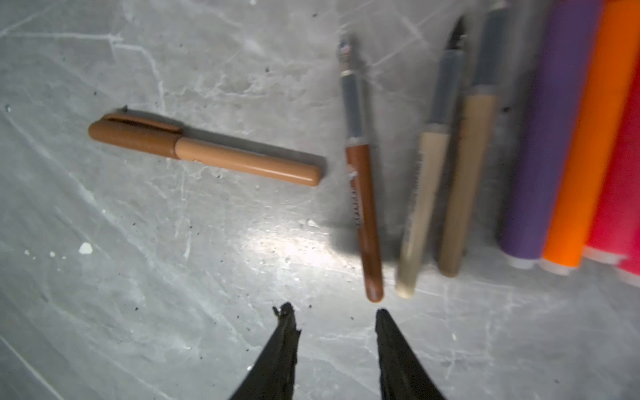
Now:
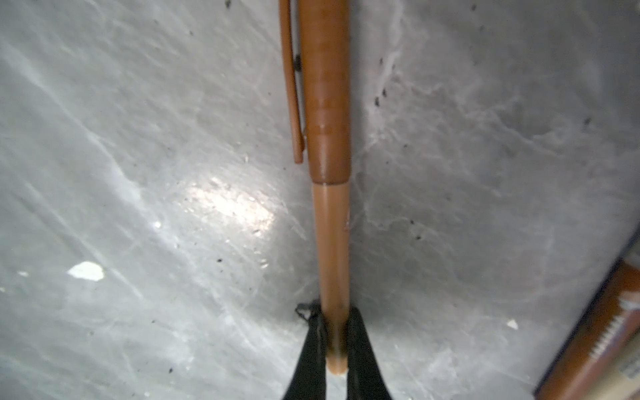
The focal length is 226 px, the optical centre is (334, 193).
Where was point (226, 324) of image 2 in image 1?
[151, 267]
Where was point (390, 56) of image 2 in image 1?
[159, 84]
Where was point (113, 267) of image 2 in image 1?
[94, 242]
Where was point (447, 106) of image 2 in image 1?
[194, 96]
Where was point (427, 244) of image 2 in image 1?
[225, 179]
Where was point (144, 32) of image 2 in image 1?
[73, 119]
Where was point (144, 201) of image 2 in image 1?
[95, 199]
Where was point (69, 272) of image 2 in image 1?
[79, 251]
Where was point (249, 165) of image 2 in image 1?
[127, 164]
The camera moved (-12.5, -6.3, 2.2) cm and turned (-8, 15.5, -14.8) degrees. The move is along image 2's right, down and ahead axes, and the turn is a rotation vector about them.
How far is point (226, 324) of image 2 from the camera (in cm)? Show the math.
Same point in image 1: (151, 267)
Lens distortion: small, but non-square pixels can throw off triangulation
Depth ≈ 9.6 cm
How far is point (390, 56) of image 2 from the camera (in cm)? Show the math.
Same point in image 1: (159, 84)
Lens distortion: small, but non-square pixels can throw off triangulation
Depth ≈ 6.6 cm
